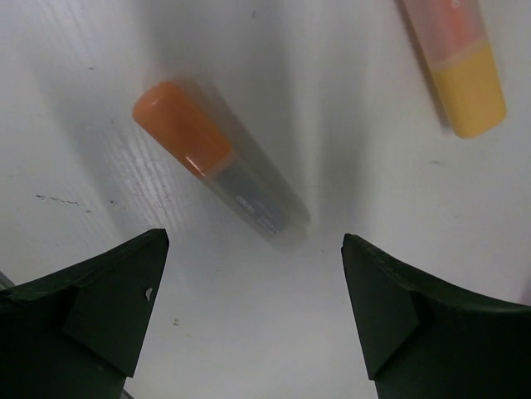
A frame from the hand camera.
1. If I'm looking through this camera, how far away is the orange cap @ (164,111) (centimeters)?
13.3 cm
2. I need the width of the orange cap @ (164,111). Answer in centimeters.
2.3 cm
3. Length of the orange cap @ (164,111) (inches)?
1.7 in
